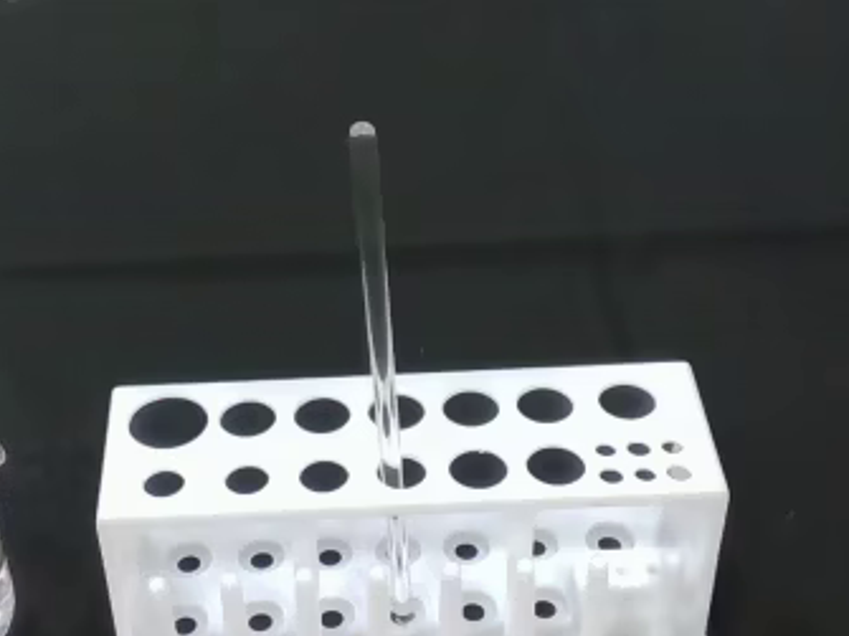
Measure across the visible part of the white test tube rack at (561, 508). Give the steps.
Physical span ≈ 22.6 cm
Opposite edges: (106, 563), (721, 535)
Span in the image = sqrt((721 - 106)^2 + (563 - 535)^2) = 616 px
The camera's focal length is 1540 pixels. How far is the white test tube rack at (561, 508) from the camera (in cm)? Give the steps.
Distance = focal length * physical span / span in the image = 1540 * 22.6 / 616 = 56.5 cm
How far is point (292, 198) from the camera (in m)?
0.850
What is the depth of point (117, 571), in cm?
57.2
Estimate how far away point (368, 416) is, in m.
0.588
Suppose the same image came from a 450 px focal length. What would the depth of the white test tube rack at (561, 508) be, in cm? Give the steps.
Distance = focal length * physical span / span in the image = 450 * 22.6 / 616 = 16.5 cm
